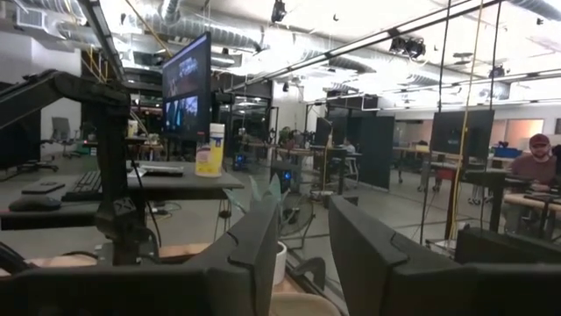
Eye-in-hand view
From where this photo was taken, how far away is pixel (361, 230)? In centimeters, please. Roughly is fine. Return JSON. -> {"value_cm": 8}
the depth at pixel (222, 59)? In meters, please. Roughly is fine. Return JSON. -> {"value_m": 5.21}
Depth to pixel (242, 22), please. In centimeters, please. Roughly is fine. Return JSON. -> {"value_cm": 429}
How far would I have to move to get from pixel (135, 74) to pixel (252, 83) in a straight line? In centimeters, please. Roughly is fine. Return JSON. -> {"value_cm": 204}
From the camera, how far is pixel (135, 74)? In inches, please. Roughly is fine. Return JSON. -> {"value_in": 192}
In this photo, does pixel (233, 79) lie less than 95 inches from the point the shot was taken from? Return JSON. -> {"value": false}
